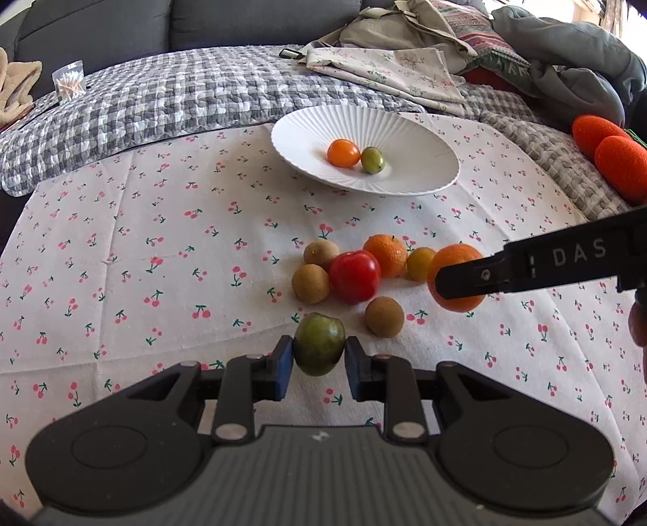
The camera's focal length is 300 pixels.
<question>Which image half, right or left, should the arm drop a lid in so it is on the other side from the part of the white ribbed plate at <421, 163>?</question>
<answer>left</answer>
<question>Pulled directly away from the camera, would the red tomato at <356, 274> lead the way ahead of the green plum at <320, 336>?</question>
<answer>yes</answer>
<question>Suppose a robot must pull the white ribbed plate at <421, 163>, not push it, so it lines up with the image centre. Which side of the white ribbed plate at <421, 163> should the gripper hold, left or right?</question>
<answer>left</answer>
